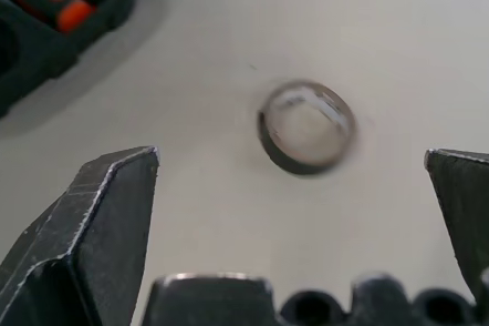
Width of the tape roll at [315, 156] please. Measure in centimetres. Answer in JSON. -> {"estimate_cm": 5.5}
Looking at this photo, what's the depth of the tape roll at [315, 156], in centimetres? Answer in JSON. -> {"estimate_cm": 24.7}
